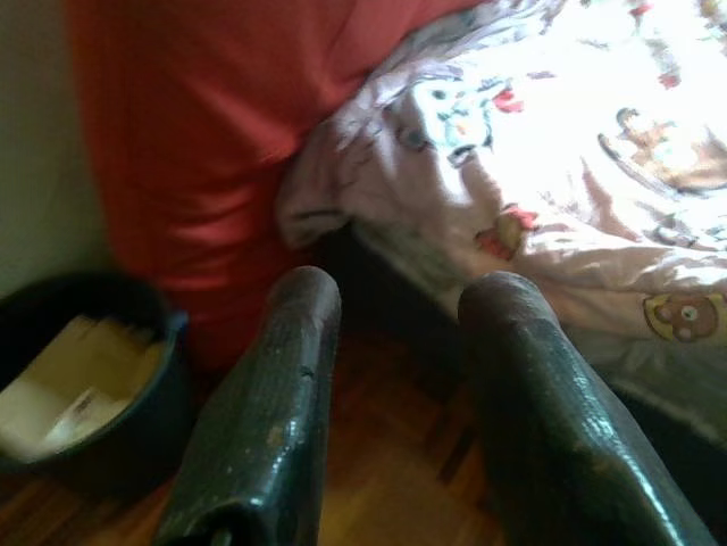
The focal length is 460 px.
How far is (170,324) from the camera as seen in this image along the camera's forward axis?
0.691m

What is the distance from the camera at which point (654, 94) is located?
76.9 cm

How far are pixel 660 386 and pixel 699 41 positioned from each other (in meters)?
0.811

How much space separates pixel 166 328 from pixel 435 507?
54.3 cm

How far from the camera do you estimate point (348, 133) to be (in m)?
0.712

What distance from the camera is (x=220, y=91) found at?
448 millimetres

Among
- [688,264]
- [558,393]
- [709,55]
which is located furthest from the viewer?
[709,55]

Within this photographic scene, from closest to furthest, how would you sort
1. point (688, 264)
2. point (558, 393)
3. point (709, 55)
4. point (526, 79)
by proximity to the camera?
1. point (558, 393)
2. point (688, 264)
3. point (526, 79)
4. point (709, 55)

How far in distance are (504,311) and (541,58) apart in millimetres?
873

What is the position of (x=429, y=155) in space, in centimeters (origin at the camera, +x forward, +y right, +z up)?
(63.7, 9.2, 16.4)

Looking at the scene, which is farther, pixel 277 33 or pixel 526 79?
pixel 526 79

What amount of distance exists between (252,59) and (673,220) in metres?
0.533

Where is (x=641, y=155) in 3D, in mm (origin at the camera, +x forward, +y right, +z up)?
(660, 404, 172)

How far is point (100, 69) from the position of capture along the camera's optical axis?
38.8 cm

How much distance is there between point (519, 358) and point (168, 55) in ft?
1.388

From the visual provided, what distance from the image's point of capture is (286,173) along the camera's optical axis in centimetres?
77.2

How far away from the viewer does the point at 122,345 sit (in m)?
0.720

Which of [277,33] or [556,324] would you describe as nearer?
[556,324]

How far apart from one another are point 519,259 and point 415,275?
0.639 feet

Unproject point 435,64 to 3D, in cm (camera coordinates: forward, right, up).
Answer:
(79.8, 12.6, 36.5)

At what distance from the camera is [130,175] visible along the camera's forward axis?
0.486m

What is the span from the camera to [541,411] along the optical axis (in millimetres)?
63

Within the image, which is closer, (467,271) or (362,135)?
(467,271)
